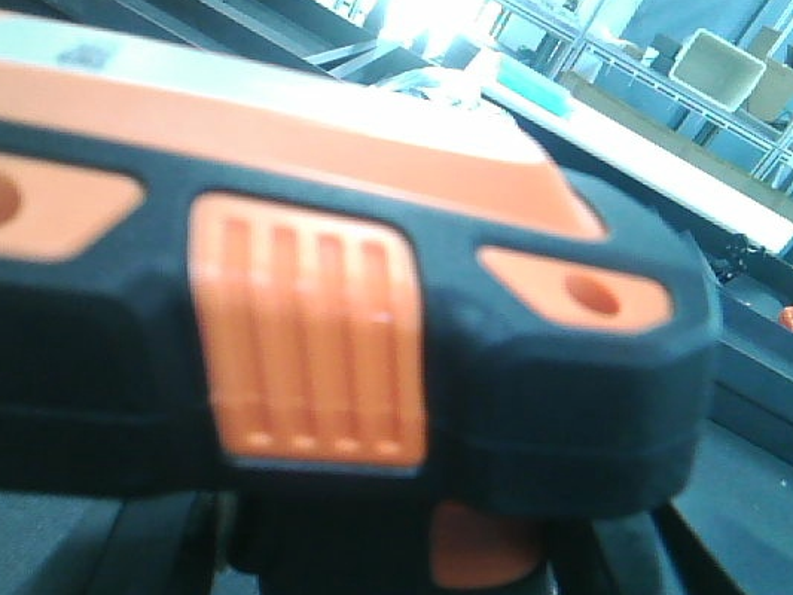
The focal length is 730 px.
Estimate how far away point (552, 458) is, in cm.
5.9
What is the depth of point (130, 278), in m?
0.052
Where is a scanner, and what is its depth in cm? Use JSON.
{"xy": [308, 341], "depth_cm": 5.7}
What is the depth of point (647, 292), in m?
0.063
